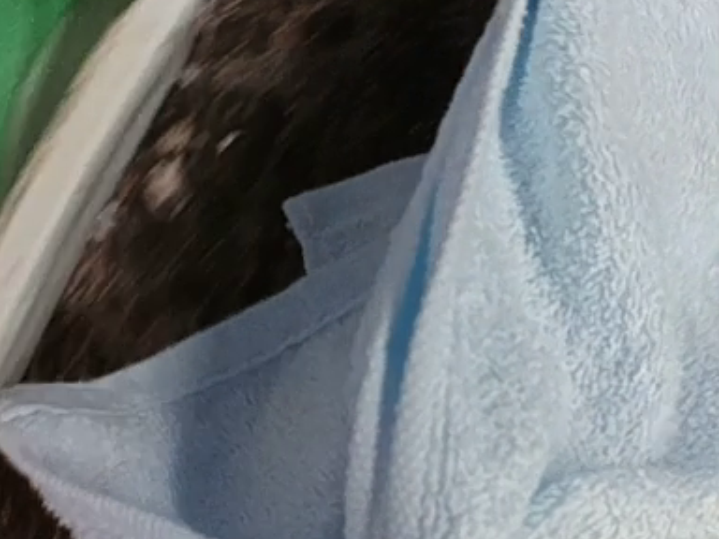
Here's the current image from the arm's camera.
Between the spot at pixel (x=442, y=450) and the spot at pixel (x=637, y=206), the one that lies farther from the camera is the spot at pixel (x=637, y=206).
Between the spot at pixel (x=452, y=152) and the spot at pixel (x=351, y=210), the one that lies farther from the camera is the spot at pixel (x=351, y=210).
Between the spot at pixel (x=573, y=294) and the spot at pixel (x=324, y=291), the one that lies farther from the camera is the spot at pixel (x=324, y=291).
